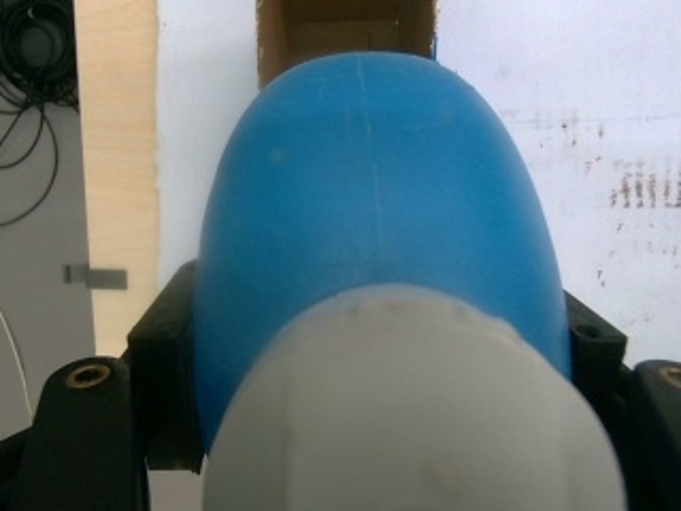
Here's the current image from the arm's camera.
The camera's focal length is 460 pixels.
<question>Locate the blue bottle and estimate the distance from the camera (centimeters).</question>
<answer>(373,213), 7.8 cm</answer>
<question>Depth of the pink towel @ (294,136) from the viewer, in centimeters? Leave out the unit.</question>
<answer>No pink towel visible.</answer>
